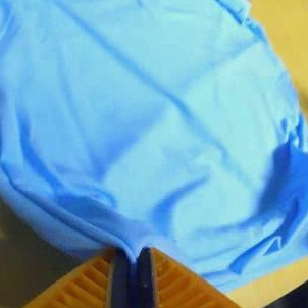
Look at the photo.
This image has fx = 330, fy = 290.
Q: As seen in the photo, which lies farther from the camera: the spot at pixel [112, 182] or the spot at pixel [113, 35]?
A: spot at pixel [113, 35]
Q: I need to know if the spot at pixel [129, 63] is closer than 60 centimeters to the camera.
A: Yep.
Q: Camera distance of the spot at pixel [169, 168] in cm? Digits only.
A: 27.6
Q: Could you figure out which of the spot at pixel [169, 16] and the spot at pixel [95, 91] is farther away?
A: spot at pixel [169, 16]
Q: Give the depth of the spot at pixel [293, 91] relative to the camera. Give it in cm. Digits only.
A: 42.1
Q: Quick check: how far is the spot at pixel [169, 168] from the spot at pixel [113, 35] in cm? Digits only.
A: 15.4
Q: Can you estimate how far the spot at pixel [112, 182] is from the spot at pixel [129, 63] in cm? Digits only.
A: 13.1
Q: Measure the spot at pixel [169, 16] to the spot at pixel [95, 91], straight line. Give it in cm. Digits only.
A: 16.7
